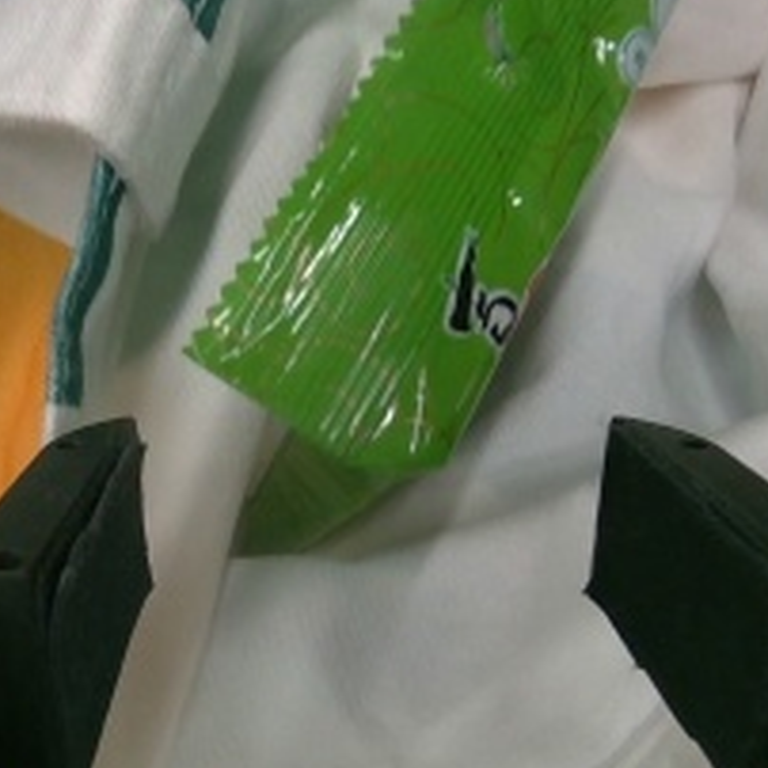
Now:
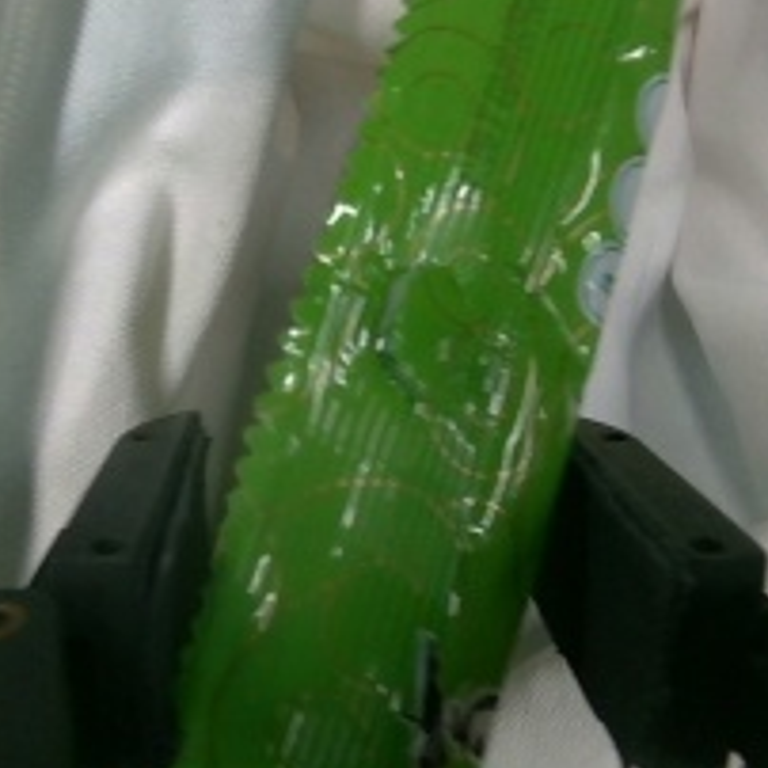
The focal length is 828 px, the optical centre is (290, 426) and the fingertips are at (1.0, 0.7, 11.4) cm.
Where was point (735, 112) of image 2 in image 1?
out of view
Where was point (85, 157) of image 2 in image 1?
[307, 1]
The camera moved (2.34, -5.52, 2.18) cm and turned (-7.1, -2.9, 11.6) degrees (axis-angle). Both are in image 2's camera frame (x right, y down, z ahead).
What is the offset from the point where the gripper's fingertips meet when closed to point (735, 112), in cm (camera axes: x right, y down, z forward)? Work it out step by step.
Match in image 1: out of view, so can't triangulate
Depth by eye ~ 17.3 cm
Right of the camera = (x - centre x) * depth / focal length = (735 - 290) * 17.3 / 828 = 9.3 cm
Down from the camera = (y - centre y) * depth / focal length = (112 - 426) * 17.3 / 828 = -6.6 cm
From the fingertips = (right, down, depth) - fingertips = (9.3, -6.6, 17.3) - (1.0, 0.7, 11.4) = (8.3, -7.3, 5.9) cm
Between the fingers? no
